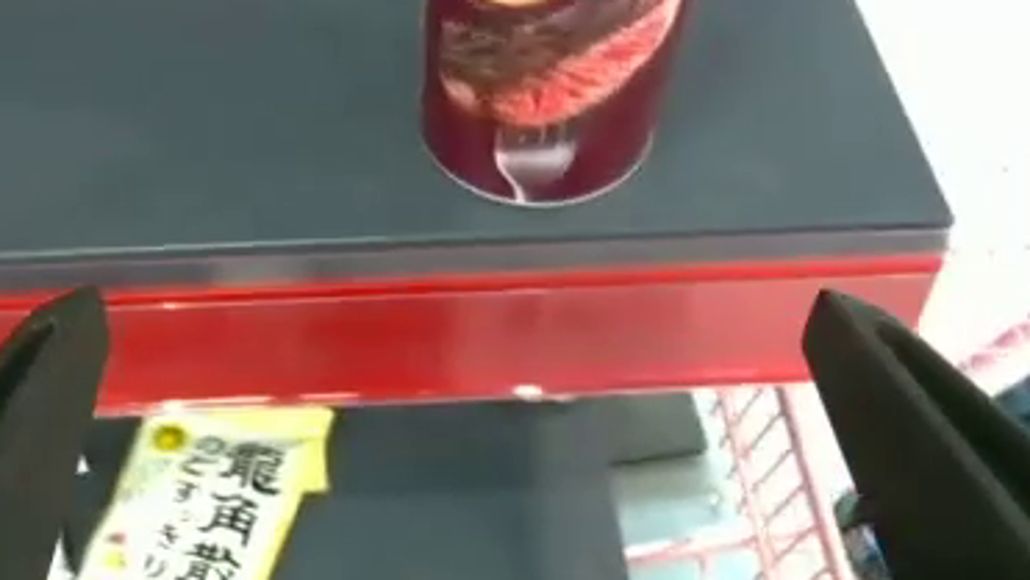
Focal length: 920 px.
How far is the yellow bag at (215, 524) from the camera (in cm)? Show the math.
True span ≈ 12.5 cm
Endpoints: (119, 480), (278, 553)
Apparent span = √((278 - 119)² + (553 - 480)²) = 175 px
Distance = focal length · true span / apparent span = 920 · 12.5 / 175 = 65.7 cm
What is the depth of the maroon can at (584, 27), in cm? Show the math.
True span ≈ 5.8 cm
Endpoints: (426, 27), (681, 27)
Apparent span = 681 - 426 = 255 px
Distance = focal length · true span / apparent span = 920 · 5.8 / 255 = 20.9 cm
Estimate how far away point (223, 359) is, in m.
0.254
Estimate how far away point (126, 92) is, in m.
0.279
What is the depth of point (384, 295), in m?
0.243
